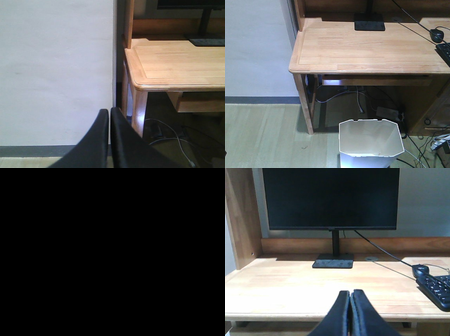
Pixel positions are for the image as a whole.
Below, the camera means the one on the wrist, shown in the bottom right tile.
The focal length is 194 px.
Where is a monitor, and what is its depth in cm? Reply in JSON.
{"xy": [331, 197], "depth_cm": 78.6}
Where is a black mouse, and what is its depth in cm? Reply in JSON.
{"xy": [421, 270], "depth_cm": 66.9}
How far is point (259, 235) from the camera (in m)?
0.984
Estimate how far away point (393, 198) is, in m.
0.779
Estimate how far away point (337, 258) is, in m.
0.916
